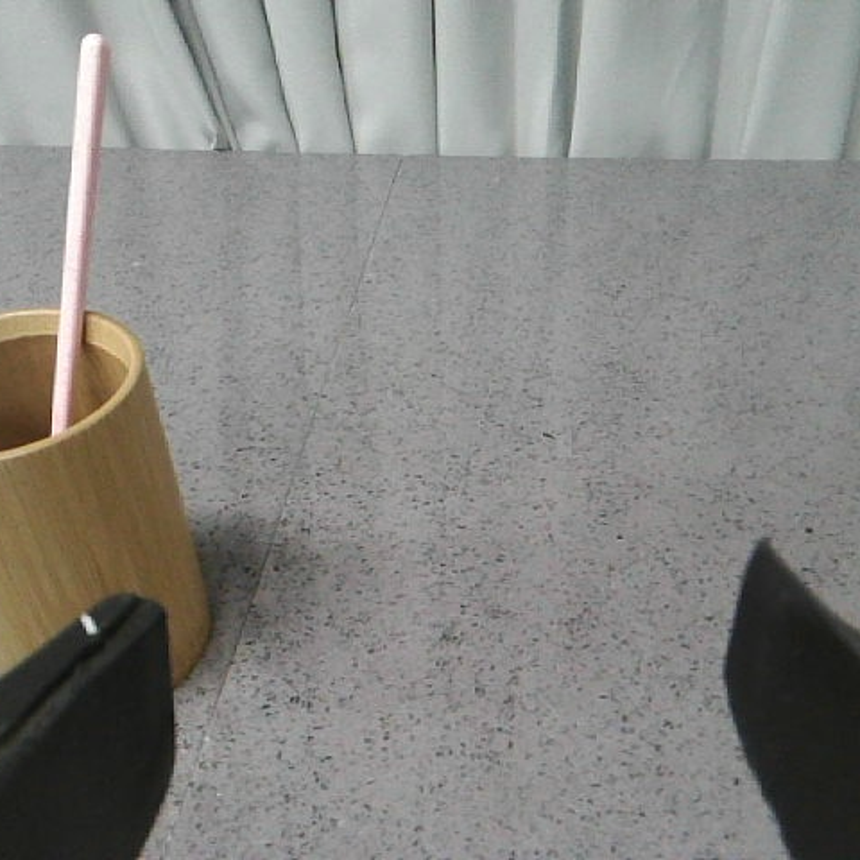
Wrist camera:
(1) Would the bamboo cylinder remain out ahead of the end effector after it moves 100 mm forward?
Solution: Yes.
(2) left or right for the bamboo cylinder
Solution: Left.
